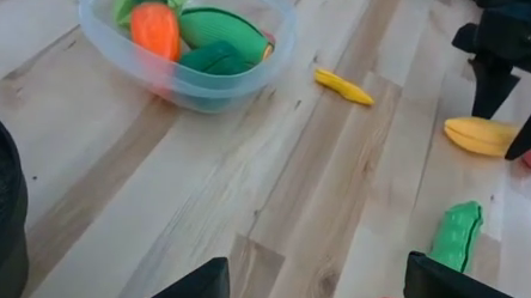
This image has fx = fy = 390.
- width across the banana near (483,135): 3.5 cm.
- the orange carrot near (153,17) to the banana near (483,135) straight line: 33.1 cm.
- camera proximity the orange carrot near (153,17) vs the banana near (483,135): The orange carrot.
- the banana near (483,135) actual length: 7.0 cm.
